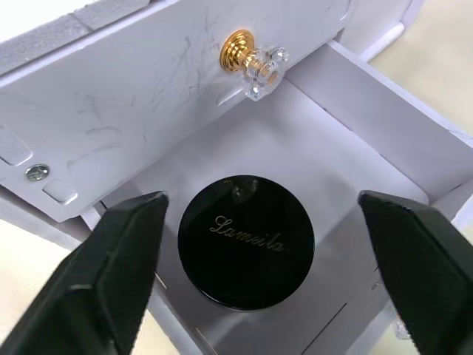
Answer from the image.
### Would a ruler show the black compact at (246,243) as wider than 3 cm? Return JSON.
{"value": true}

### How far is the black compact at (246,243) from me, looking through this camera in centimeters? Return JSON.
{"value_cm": 10}

